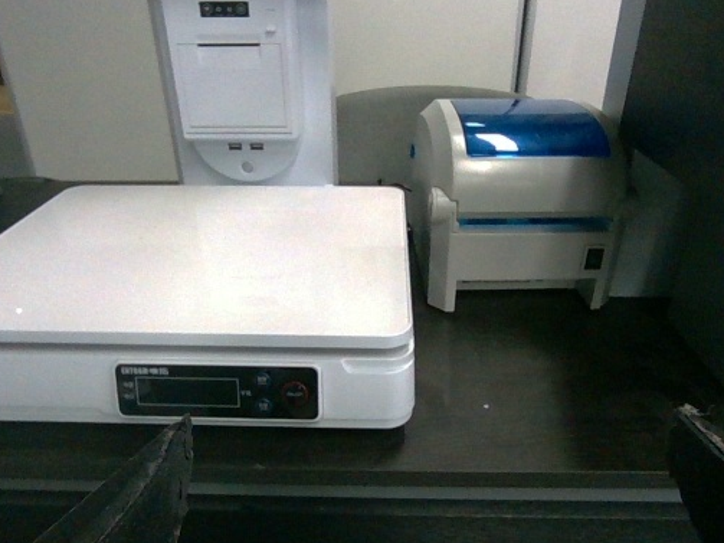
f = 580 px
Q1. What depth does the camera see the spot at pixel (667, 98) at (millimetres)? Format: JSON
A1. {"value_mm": 434}

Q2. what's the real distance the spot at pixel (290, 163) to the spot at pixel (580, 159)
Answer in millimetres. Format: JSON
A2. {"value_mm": 319}

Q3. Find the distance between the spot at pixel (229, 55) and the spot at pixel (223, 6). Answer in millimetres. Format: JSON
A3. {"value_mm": 44}

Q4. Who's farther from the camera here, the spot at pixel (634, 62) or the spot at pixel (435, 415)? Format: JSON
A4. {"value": "spot at pixel (634, 62)"}

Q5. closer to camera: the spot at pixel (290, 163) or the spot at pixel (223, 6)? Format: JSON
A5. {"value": "spot at pixel (223, 6)"}

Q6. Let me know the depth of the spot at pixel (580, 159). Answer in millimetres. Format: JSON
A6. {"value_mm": 496}

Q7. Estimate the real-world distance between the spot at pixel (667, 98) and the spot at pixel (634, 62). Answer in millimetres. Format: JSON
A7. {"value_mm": 77}

